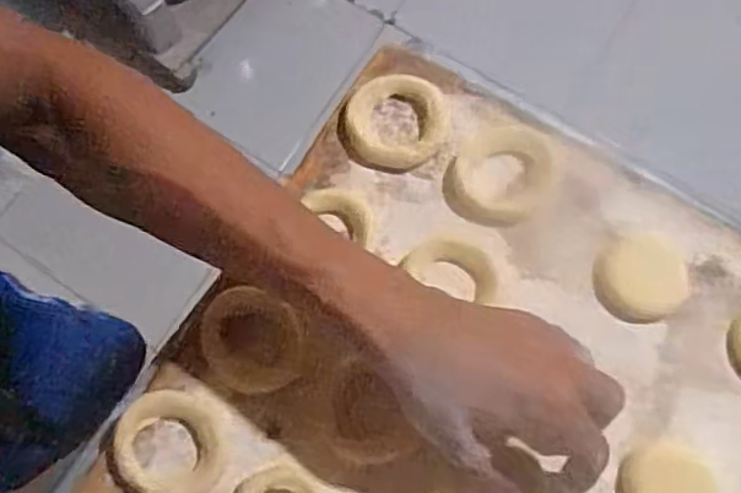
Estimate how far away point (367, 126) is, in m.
0.46
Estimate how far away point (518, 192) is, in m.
0.45
